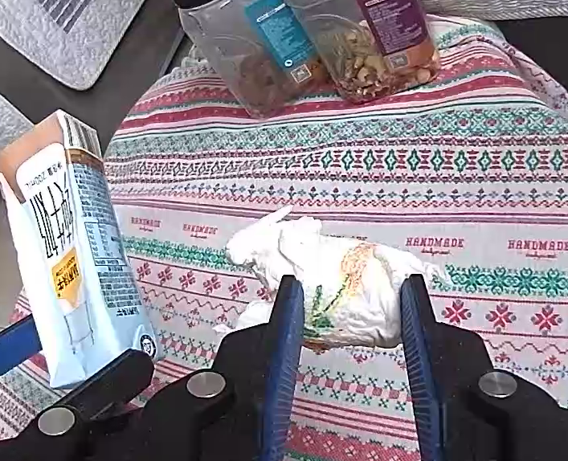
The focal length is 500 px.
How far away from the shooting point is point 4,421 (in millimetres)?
449

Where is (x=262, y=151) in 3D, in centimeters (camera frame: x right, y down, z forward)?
(-2.0, -7.1, 44.7)

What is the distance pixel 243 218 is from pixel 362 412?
0.20 meters

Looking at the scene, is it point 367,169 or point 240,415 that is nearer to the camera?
point 240,415

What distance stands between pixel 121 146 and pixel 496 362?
1.590 feet

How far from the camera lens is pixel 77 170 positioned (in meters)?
0.20

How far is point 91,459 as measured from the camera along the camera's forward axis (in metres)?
0.07

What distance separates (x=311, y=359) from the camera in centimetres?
32.8

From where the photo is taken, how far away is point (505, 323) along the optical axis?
0.27m

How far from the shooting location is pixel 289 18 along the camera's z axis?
39.0 centimetres

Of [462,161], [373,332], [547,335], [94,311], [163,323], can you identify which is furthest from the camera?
[163,323]

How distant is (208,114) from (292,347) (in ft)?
1.43

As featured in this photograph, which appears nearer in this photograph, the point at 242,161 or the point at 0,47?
the point at 242,161

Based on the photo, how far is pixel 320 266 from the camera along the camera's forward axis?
0.14 m

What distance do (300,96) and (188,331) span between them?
23.8cm

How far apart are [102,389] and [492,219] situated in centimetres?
25.5

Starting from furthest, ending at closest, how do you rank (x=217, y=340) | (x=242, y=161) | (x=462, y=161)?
(x=242, y=161), (x=217, y=340), (x=462, y=161)

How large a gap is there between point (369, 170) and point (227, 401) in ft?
1.03

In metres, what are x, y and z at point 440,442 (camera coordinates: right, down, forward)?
(0.023, 0.034, 0.069)

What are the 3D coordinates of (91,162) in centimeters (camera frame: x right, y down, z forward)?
(-8.9, -2.9, 21.4)

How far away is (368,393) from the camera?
0.971 feet

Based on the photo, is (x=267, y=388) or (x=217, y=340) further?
(x=217, y=340)

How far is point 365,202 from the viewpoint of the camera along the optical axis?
14.53 inches
